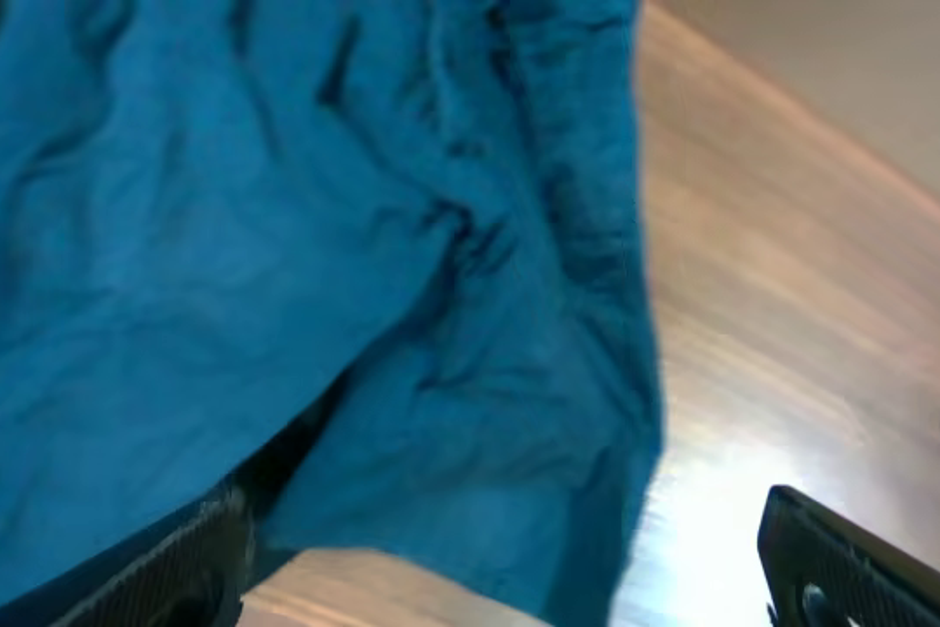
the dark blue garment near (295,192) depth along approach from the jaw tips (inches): 6.6
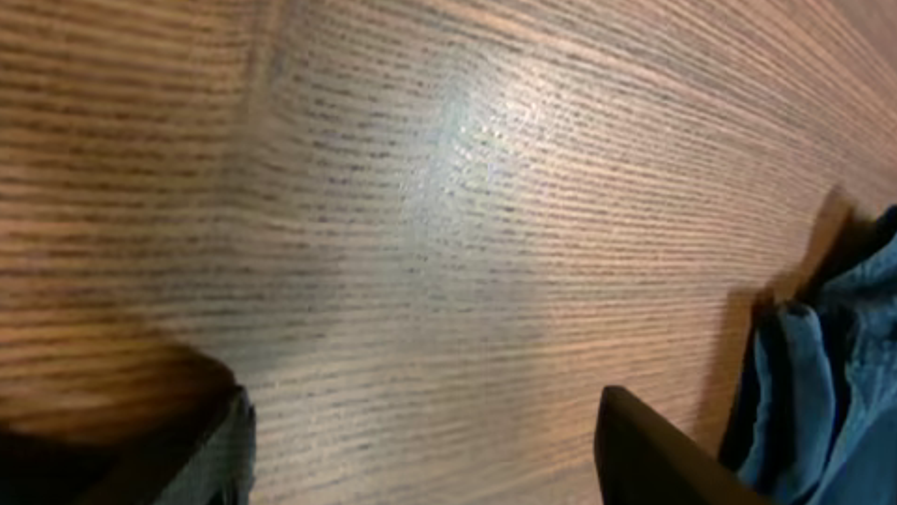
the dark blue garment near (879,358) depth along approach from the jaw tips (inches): 4.5
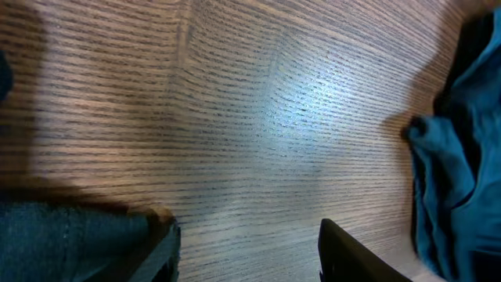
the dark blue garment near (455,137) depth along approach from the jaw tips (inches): 3.5
